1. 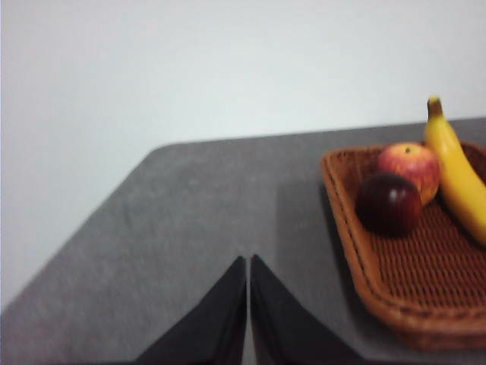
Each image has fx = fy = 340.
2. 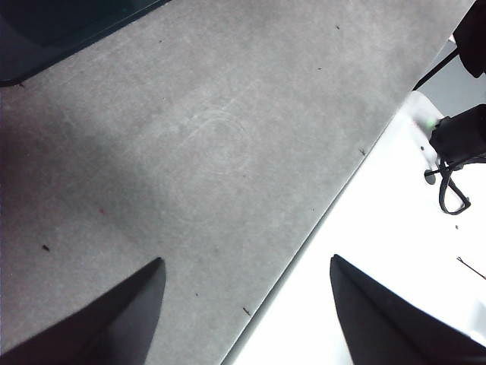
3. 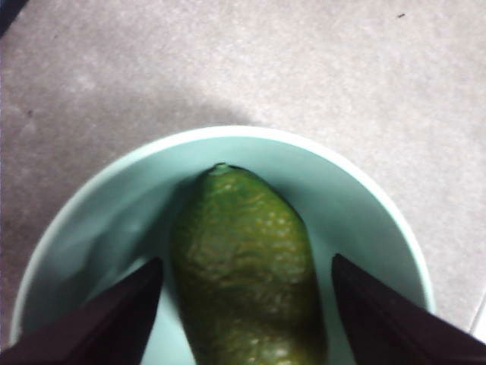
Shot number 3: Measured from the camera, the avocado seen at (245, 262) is 10cm away.
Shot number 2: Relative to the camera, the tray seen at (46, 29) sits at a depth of 27cm.
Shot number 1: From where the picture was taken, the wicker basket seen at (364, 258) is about 26cm away.
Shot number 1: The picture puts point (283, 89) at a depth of 70cm.
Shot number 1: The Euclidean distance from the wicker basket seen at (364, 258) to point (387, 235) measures 11cm.
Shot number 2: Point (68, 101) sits 27cm from the camera.
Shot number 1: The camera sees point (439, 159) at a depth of 39cm.
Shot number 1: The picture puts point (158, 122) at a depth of 74cm.
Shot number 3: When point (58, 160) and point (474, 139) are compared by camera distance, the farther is point (474, 139).
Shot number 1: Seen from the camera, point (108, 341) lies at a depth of 29cm.
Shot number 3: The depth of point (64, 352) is 7cm.
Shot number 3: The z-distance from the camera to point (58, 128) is 15cm.
